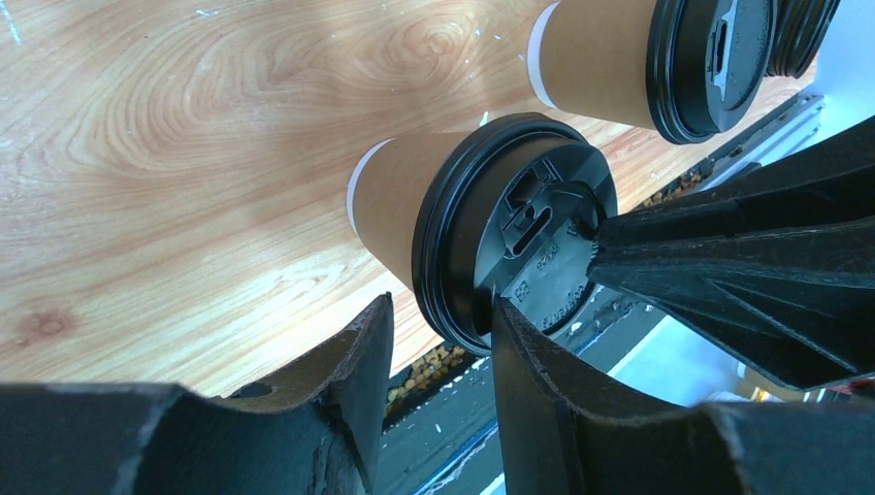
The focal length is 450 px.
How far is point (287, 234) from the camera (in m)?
0.202
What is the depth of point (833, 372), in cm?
13.5
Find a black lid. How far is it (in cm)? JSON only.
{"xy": [520, 195], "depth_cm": 14.1}
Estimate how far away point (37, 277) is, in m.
0.152
